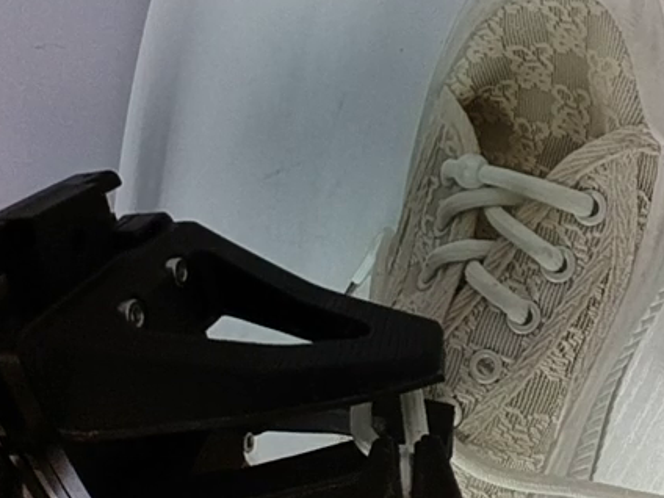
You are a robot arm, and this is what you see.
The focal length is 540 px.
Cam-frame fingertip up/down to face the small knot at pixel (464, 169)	up
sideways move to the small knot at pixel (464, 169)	13mm right
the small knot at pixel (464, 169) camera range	146mm
